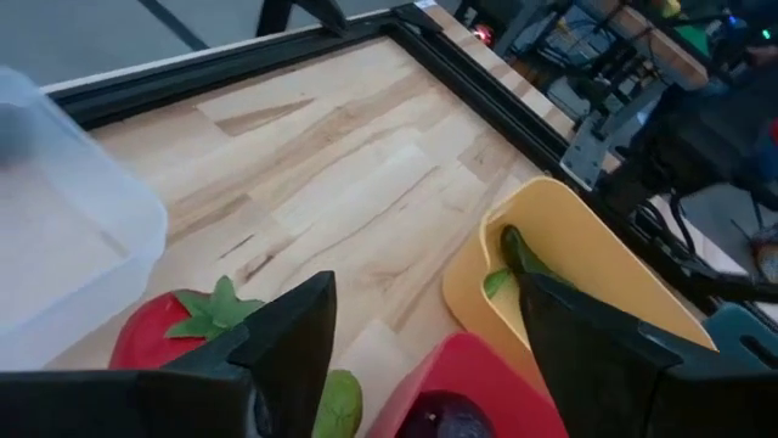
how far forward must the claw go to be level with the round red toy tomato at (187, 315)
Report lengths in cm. Looks like 5.2 centimeters.
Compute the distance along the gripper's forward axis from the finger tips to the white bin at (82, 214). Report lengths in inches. The white bin at (82, 214): 4.8 inches.
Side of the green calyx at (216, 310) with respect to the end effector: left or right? My answer: left.
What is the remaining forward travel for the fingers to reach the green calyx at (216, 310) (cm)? 5.9 centimeters.
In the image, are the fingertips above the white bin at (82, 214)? No.
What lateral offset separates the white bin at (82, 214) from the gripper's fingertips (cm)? For the white bin at (82, 214): 19.6 centimeters left.
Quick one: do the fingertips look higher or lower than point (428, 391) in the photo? In the photo, the fingertips appear higher than point (428, 391).
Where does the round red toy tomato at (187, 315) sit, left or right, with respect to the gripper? My answer: left.
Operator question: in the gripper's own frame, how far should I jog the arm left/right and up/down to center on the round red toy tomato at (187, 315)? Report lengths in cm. Shift 10.1 centimeters left and 4.2 centimeters down.
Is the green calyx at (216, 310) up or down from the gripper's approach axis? Move the gripper down.
